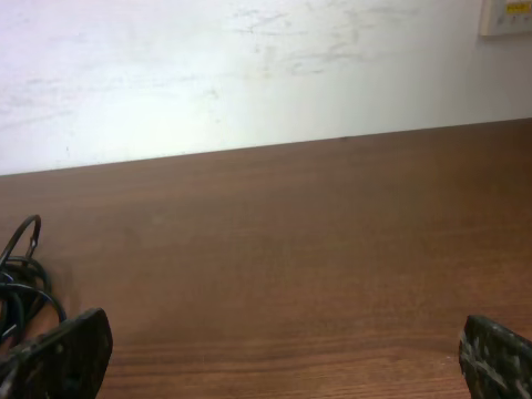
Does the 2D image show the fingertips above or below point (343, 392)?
Above.
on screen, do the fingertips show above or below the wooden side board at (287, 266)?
Below.
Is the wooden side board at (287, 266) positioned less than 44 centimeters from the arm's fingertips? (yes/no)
Yes.
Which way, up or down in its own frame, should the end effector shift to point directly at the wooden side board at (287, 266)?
Down.
